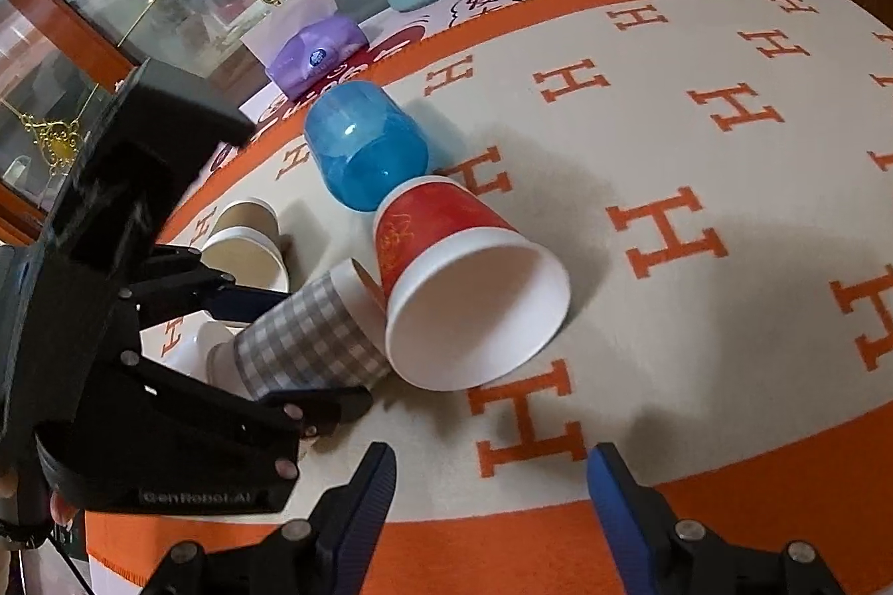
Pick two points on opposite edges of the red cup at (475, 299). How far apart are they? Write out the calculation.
Actual span ≈ 8.2 cm
Endpoints: (464, 189), (484, 383)
Apparent span = √((484 − 464)² + (383 − 189)²) = 195 px
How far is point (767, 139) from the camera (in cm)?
16.6
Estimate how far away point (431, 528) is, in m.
0.163
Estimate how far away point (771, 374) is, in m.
0.133
